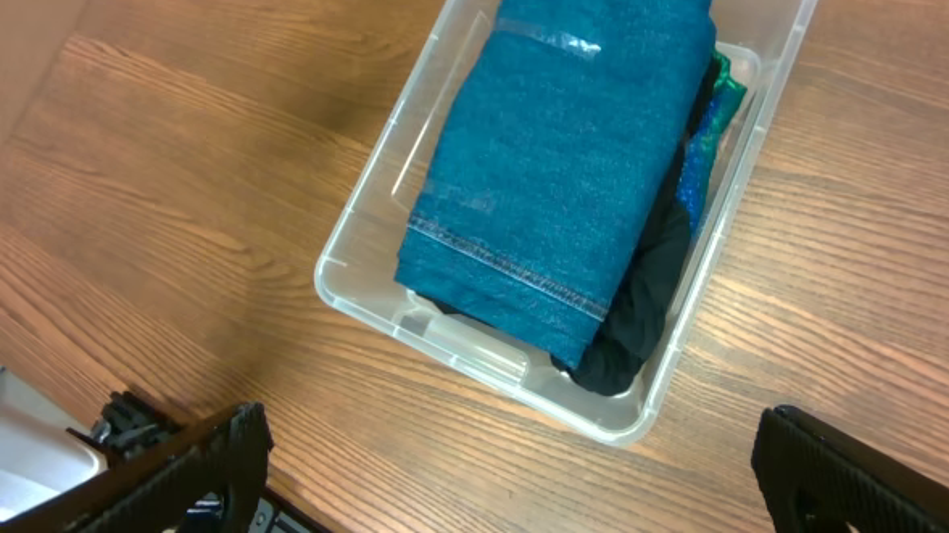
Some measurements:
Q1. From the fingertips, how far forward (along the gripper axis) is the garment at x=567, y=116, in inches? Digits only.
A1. 12.9

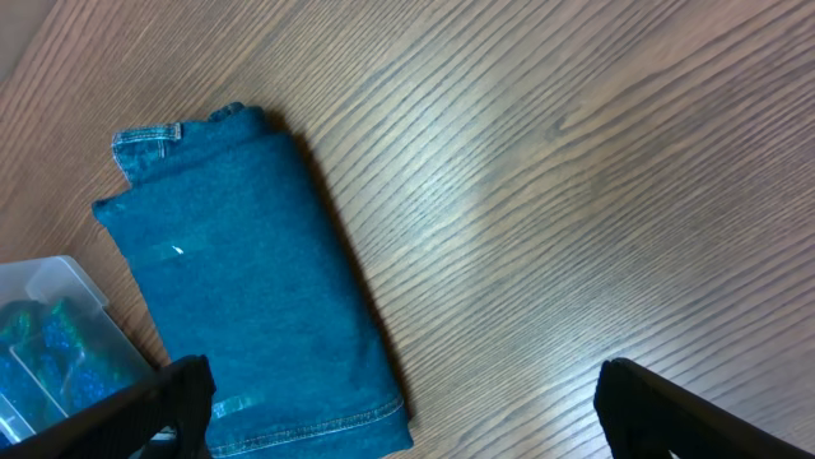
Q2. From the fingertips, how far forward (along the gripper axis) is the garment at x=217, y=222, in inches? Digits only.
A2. 8.3

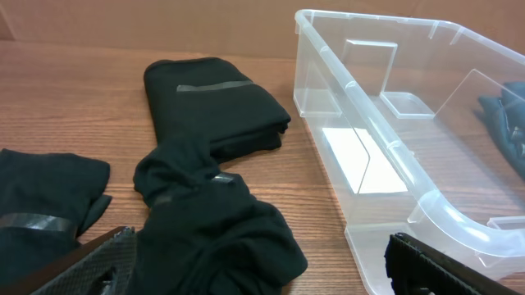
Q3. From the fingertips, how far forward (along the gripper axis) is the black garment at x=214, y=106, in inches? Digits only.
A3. 10.1

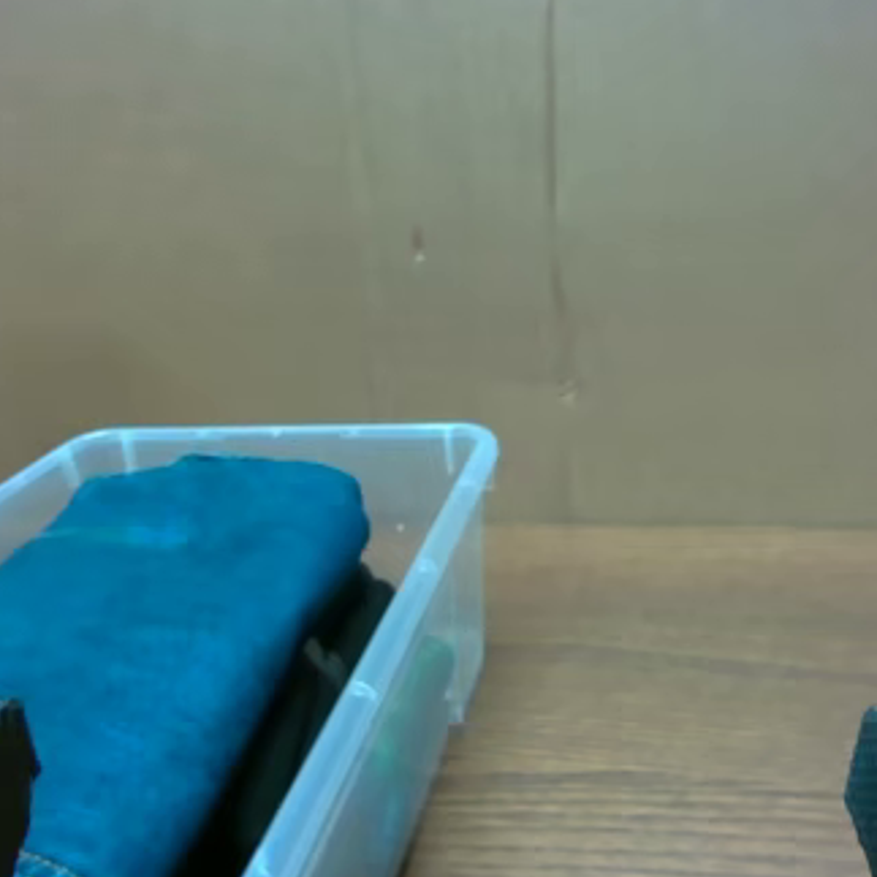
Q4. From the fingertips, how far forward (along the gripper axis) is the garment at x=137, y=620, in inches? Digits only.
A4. 8.5

